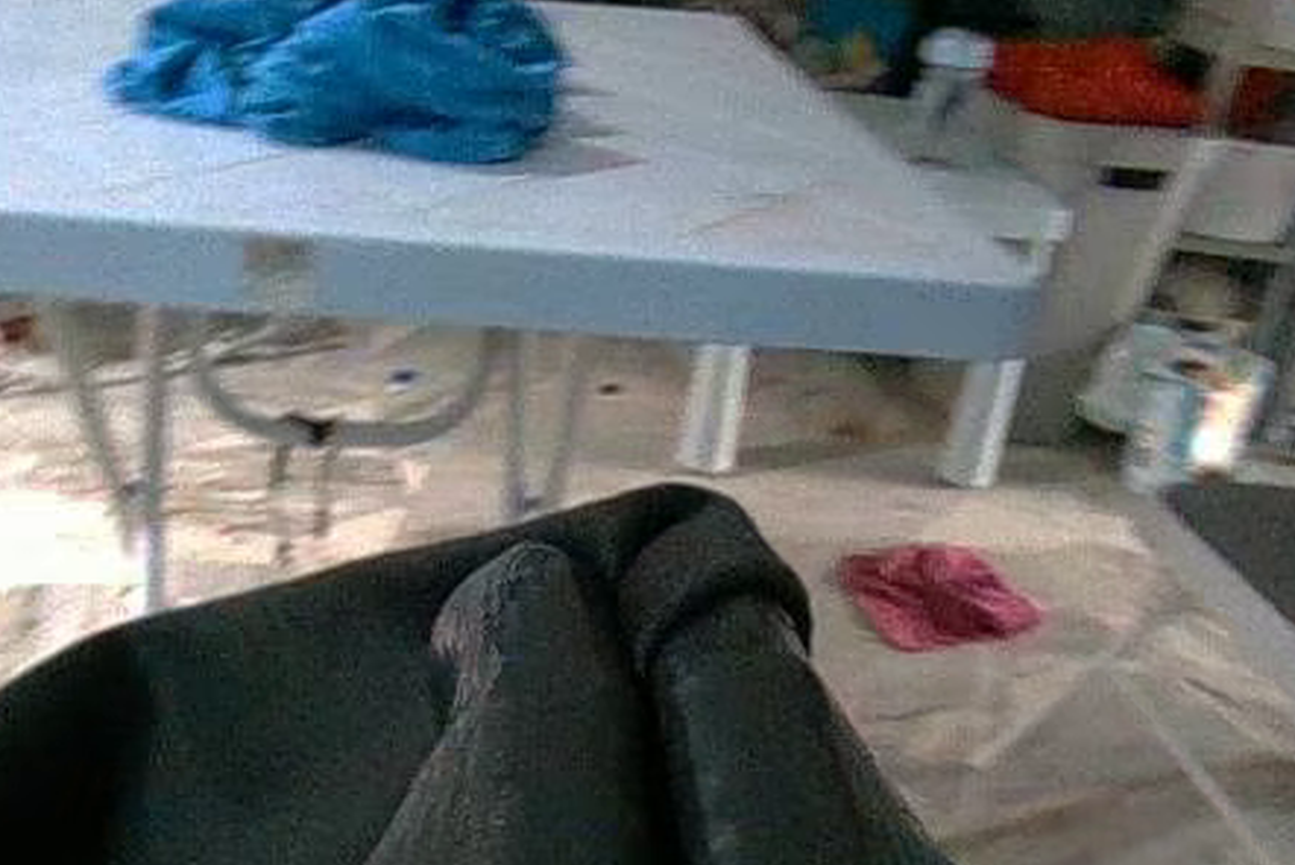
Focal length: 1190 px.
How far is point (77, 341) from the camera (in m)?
0.883
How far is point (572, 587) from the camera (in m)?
0.088
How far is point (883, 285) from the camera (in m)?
0.576
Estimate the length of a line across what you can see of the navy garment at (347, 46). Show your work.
Real span ~ 24.2 cm
Edges: (146, 20), (556, 74)
Span in the image = sqrt((556 - 146)**2 + (74 - 20)**2) = 414 px
